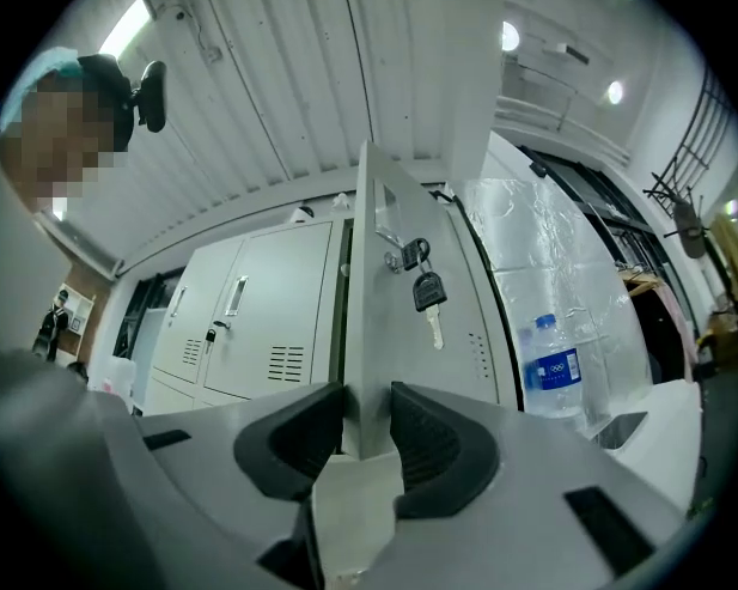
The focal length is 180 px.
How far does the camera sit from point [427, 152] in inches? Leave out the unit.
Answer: 44.0
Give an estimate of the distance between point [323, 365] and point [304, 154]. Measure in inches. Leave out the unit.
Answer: 58.7
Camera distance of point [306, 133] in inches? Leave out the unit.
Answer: 38.4
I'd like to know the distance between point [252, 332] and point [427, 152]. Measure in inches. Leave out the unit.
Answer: 60.7
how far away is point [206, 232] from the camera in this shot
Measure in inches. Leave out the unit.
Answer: 54.6
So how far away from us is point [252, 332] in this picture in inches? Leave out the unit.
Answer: 12.7
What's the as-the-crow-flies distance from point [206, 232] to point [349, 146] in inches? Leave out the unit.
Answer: 62.1
